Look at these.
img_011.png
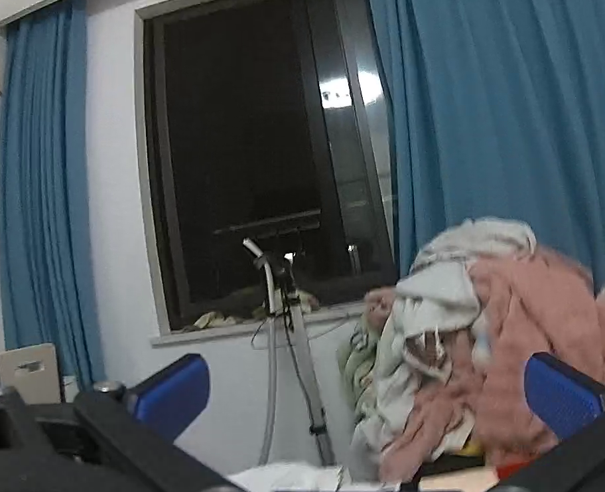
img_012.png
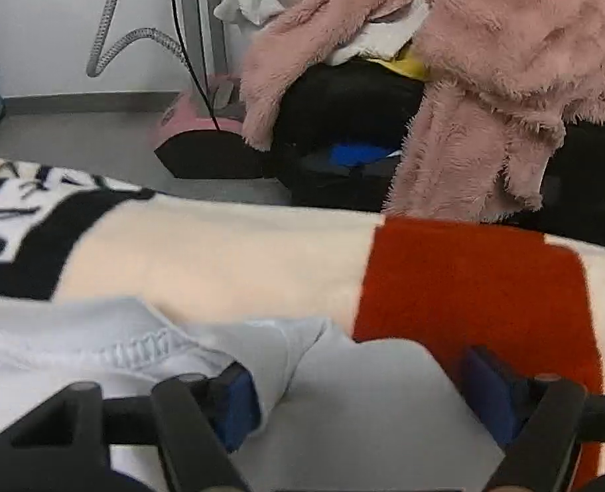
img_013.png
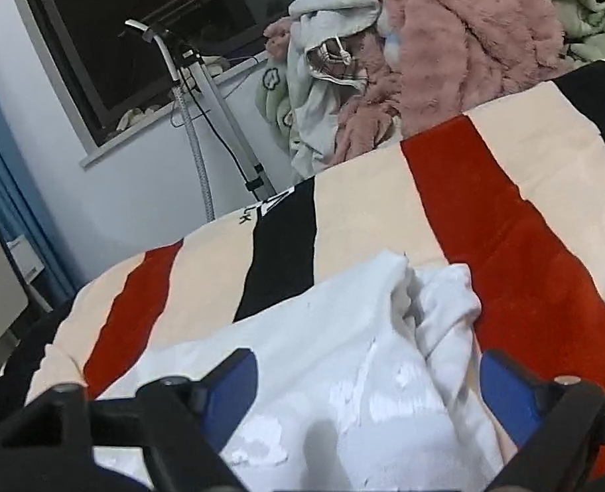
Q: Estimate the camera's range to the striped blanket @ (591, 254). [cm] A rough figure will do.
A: 30 cm.
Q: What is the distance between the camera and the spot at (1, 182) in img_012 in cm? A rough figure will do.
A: 22 cm.
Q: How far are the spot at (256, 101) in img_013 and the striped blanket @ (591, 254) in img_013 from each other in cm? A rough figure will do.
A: 139 cm.
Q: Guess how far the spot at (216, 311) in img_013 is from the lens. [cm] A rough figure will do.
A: 48 cm.
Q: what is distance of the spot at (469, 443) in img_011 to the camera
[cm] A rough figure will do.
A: 118 cm.
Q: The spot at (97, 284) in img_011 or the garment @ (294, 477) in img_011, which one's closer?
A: The garment @ (294, 477) in img_011.
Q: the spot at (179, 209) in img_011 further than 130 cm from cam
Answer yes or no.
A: Yes.
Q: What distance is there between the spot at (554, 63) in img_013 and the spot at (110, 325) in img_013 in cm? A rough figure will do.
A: 108 cm.
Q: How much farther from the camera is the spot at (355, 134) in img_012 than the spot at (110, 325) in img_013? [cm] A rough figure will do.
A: 14 cm.
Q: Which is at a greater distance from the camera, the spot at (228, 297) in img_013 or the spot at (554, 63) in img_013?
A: The spot at (554, 63) in img_013.
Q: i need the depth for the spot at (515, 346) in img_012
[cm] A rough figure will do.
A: 15 cm.
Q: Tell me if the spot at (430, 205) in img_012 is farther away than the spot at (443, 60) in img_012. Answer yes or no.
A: Yes.
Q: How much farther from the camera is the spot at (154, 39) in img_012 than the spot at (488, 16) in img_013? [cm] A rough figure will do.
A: 22 cm.
